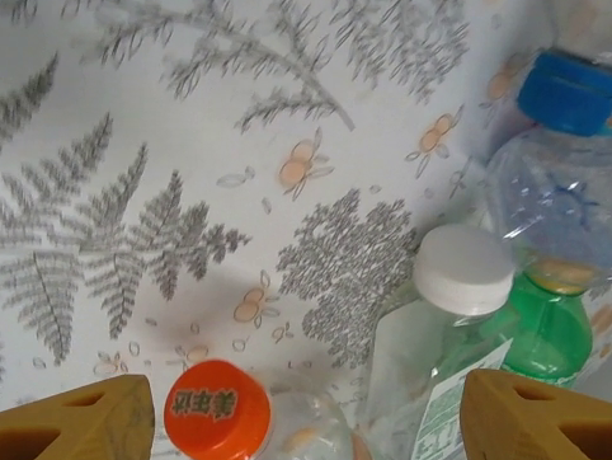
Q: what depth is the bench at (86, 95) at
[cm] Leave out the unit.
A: 11.5
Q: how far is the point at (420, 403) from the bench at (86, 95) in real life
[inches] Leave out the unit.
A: 7.6
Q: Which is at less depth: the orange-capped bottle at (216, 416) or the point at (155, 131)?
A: point at (155, 131)
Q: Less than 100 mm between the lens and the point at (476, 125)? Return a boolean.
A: False
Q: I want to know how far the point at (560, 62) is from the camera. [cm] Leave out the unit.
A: 16.5
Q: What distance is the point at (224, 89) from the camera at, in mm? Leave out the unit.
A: 134
